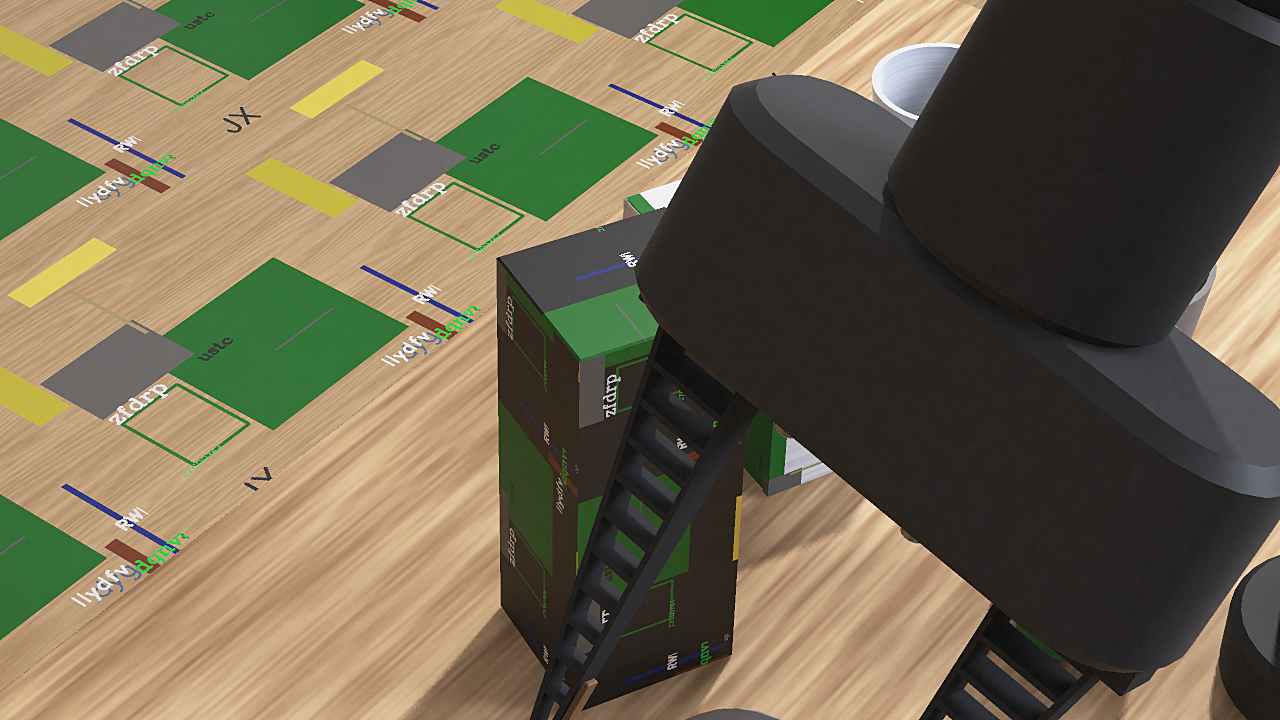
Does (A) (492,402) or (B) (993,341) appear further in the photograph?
(A) (492,402)

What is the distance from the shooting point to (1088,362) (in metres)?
0.518

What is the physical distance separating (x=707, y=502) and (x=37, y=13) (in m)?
1.869

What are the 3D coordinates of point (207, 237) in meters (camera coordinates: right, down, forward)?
(-0.389, -0.110, 2.501)

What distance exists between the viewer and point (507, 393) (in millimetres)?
1060

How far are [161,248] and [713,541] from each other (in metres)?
1.492

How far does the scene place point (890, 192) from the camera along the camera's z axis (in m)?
0.545

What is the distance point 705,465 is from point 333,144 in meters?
2.060

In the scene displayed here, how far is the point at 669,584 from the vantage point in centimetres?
107.9

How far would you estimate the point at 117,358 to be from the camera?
2368 mm

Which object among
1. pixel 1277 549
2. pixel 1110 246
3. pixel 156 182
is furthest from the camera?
pixel 156 182

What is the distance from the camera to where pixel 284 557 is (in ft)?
3.816

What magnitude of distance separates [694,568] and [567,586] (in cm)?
5.2

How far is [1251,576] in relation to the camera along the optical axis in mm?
1118

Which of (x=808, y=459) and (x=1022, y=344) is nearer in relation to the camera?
(x=1022, y=344)

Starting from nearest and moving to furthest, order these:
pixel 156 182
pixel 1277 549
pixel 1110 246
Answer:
pixel 1110 246
pixel 1277 549
pixel 156 182

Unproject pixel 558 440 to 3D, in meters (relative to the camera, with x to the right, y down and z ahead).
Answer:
(-0.030, 0.030, 1.025)

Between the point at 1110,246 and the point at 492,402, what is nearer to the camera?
the point at 1110,246

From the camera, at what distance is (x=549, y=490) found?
1.049m

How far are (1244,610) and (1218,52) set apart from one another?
643 mm

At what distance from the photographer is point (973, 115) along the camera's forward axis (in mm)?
518

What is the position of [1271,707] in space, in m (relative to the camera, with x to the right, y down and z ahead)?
(0.246, 0.135, 1.084)

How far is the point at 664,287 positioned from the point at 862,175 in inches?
1.89
